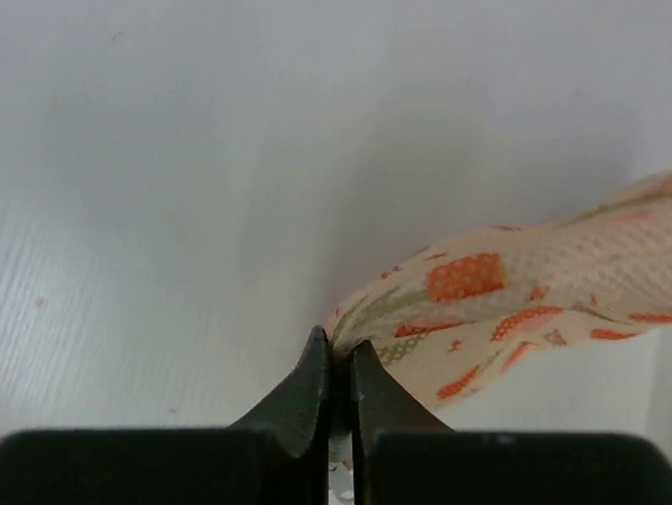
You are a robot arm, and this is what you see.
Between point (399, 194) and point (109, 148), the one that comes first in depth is point (109, 148).
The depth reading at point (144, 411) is 24.1 centimeters.
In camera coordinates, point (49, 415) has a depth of 23.0 centimeters.
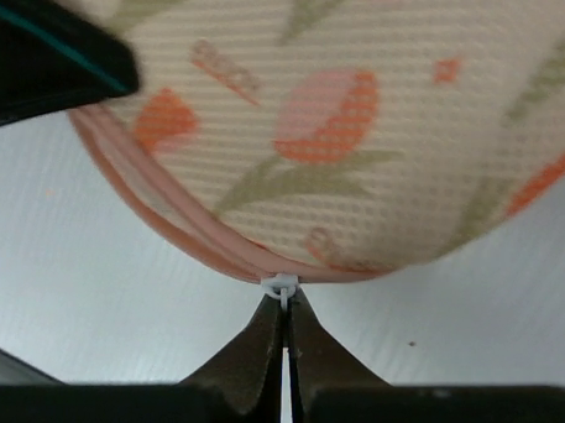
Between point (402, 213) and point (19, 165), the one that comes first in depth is point (402, 213).
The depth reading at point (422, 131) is 12.5 centimeters.
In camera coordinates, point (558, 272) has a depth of 15.7 centimeters.
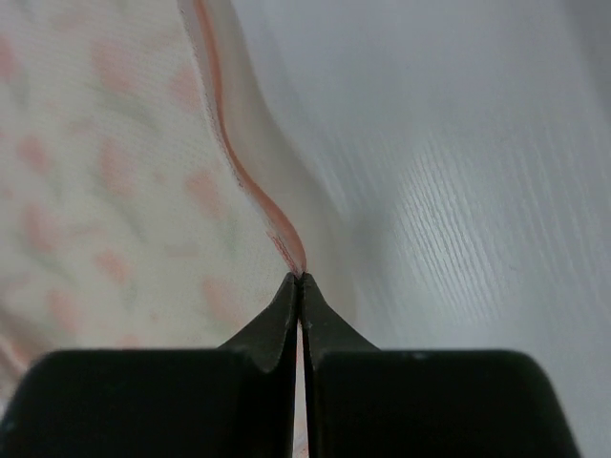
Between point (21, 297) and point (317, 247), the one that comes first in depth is point (317, 247).
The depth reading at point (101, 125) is 17.9 centimeters.
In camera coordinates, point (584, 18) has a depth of 13.6 centimeters.
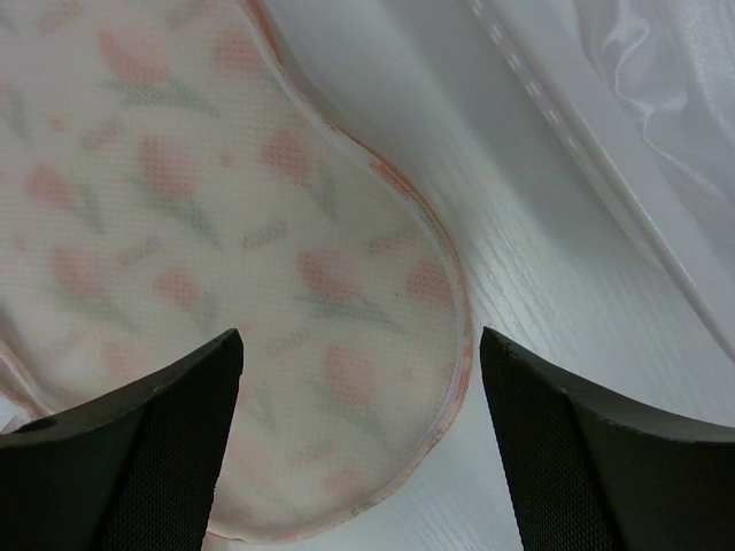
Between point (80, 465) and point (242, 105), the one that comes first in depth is point (80, 465).
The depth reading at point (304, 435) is 20.8 centimeters.
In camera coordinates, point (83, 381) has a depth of 21.2 centimeters.
